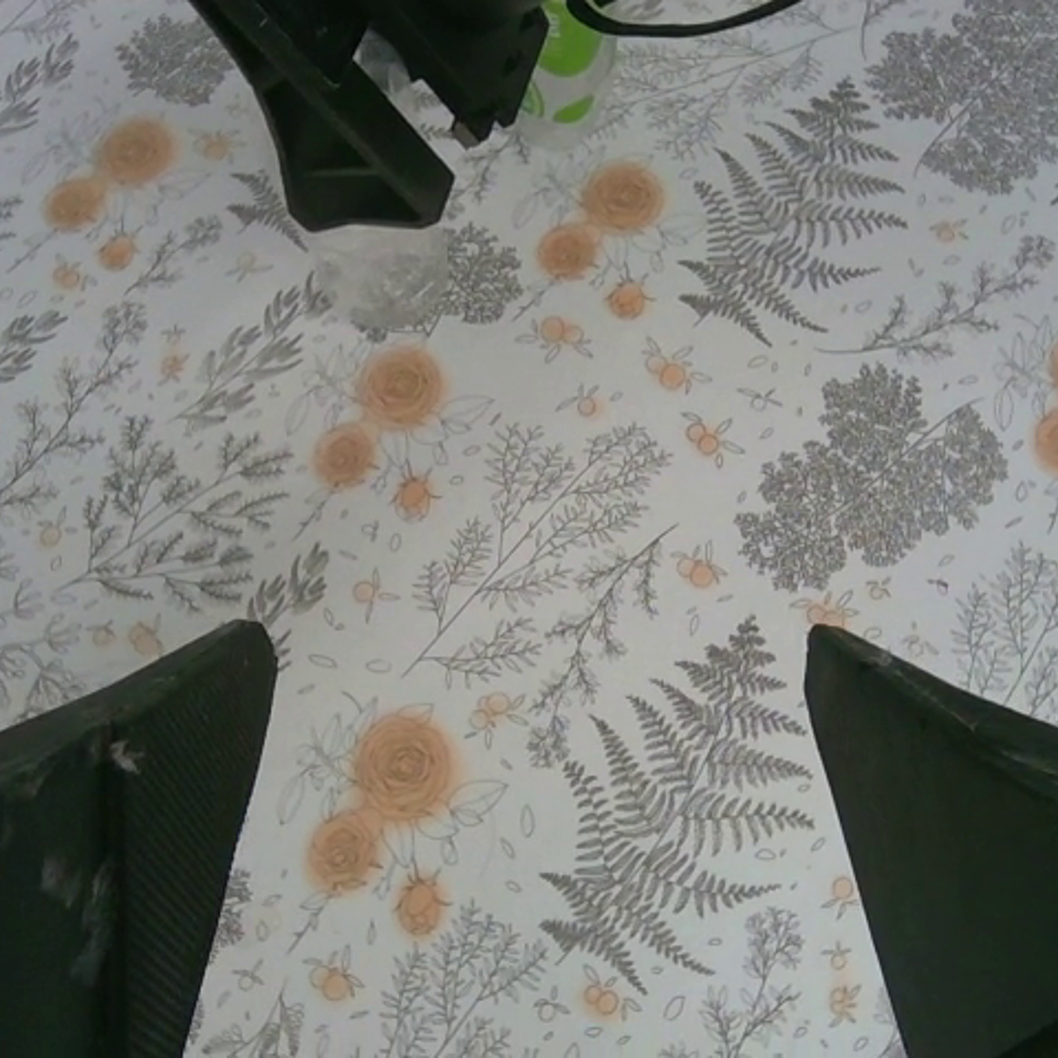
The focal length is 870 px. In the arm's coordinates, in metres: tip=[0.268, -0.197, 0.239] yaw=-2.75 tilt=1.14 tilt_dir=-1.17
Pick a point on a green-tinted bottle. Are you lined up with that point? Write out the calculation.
Green-tinted bottle: at (574, 67)
Going straight down, the gripper lands at: (556, 716)
Offset right in the image ≈ 0.010 m
Offset up in the image ≈ 0.277 m
Image right, in the arm's axes = (cos(yaw), sin(yaw)) = (cos(-2.75), sin(-2.75)) = (-0.924, -0.382)
Image up, in the arm's axes = (-sin(yaw), cos(yaw)) = (0.382, -0.924)
Move = offset right · image right + offset up · image up = 0.010 · (-0.924, -0.382) + 0.277 · (0.382, -0.924) = (0.097, -0.260) m
New position = tip + move = (0.268, -0.197) + (0.097, -0.260) = (0.365, -0.457) m
Length of the move = √(0.097² + (-0.260)²) = 0.278 m
Lined up (within 0.02 m)? 0.278 ≥ 0.02, so no
